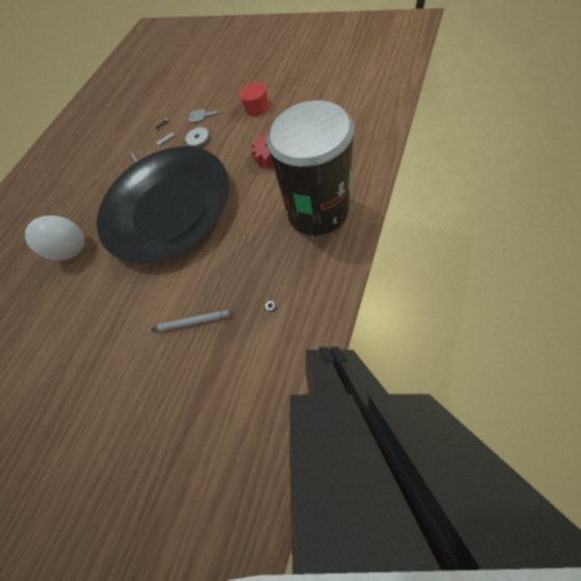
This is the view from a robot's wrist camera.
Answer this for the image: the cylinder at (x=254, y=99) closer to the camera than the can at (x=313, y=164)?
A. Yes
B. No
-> B
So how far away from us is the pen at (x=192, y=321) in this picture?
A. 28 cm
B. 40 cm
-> A
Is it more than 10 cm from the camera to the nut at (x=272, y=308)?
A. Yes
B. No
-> A
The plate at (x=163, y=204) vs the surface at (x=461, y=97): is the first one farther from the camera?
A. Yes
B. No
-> B
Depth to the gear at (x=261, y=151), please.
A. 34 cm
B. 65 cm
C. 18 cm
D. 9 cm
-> A
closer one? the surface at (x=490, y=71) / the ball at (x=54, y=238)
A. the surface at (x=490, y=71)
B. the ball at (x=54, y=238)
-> B
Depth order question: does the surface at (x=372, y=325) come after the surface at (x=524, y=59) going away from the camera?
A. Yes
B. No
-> B
